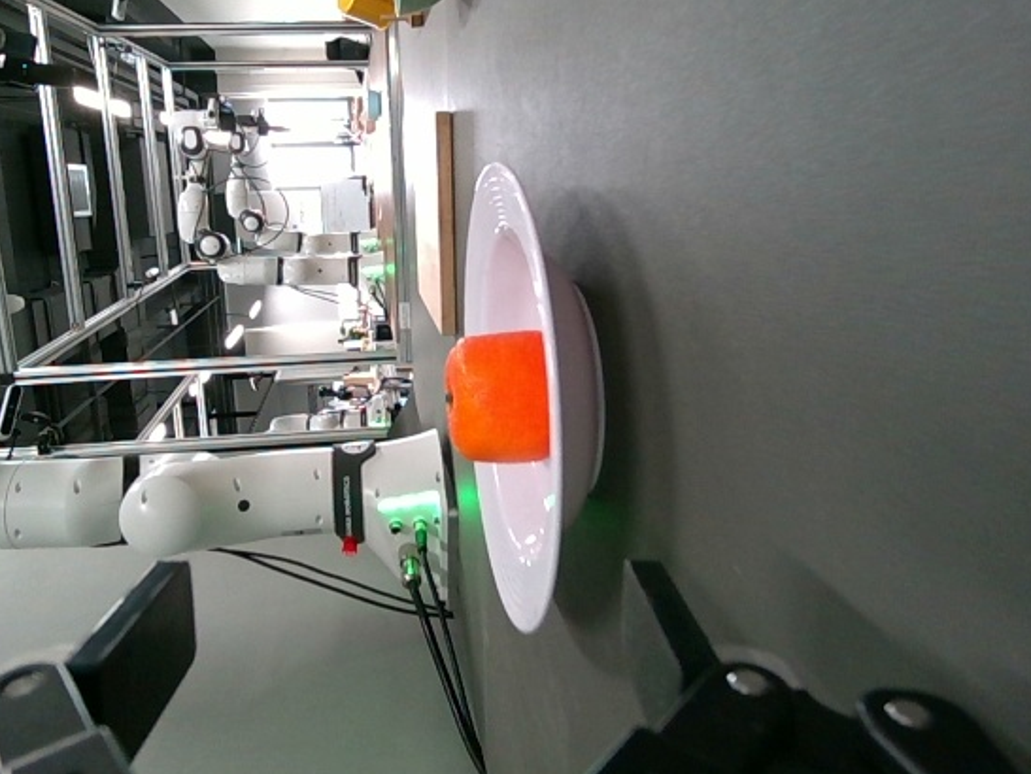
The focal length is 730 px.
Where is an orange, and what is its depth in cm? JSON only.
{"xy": [497, 386], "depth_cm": 32.8}
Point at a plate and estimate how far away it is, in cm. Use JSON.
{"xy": [518, 291], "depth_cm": 39.5}
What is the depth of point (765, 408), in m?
0.184
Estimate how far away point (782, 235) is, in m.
0.174
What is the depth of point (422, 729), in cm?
78.5
